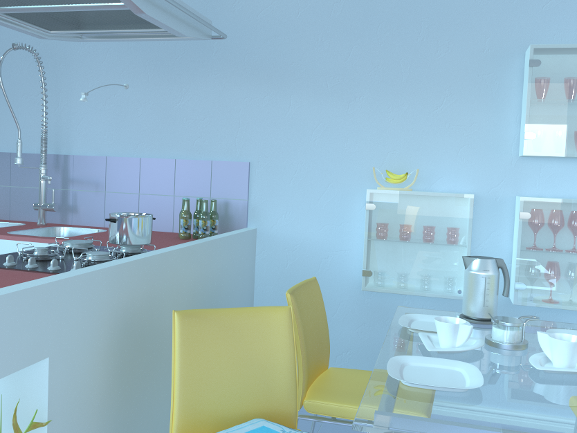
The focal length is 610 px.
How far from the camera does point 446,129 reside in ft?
9.04

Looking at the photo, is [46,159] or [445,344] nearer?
[445,344]

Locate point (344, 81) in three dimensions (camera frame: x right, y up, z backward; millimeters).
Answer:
(263, 627, -2854)

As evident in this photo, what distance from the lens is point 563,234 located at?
8.25ft

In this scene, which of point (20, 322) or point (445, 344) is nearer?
point (20, 322)

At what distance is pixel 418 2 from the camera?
275 cm

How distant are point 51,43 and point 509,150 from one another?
7.79 feet

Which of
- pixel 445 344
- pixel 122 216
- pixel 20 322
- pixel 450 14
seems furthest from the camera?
pixel 450 14

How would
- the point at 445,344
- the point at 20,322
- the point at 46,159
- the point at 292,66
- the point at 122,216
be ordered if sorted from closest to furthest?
the point at 20,322, the point at 445,344, the point at 122,216, the point at 292,66, the point at 46,159

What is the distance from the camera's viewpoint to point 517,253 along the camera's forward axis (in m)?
2.56

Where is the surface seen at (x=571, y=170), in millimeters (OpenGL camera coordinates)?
(1205, 197, -2639)

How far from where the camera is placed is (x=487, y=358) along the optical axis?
5.64ft

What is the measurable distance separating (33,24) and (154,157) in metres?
1.07

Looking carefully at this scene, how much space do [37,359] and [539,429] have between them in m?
1.09

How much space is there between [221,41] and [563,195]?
67.9 inches

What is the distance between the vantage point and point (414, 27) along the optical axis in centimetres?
276

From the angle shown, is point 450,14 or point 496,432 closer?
point 496,432

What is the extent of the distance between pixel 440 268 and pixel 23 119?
91.0 inches

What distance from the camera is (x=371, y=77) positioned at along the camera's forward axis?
2.82 m

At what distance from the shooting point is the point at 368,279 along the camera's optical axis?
107 inches

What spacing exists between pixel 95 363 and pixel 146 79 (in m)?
1.84

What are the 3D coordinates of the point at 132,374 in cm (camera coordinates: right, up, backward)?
(-47, -48, -185)

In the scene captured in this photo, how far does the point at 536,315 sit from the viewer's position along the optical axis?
8.89ft
